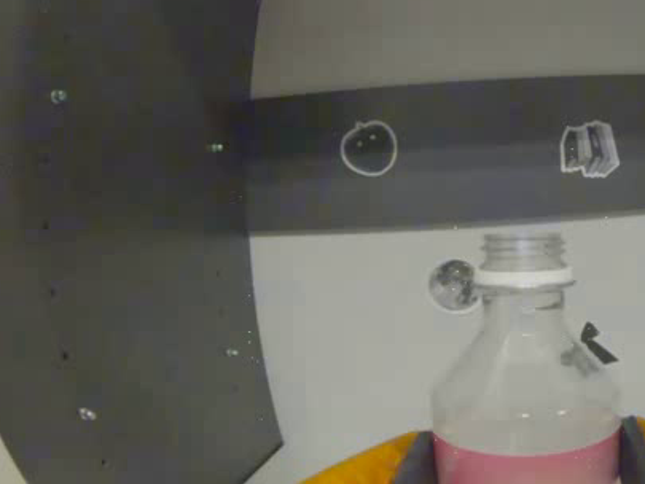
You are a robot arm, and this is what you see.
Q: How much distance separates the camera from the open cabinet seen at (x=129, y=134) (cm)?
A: 26.5 cm
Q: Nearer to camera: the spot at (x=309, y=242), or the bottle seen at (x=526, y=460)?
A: The bottle seen at (x=526, y=460)
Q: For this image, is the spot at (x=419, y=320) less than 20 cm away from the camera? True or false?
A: False
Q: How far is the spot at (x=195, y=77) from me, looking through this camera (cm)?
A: 32.9 cm
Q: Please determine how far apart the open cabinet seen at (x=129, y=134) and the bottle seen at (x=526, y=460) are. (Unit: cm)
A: 25.2 cm
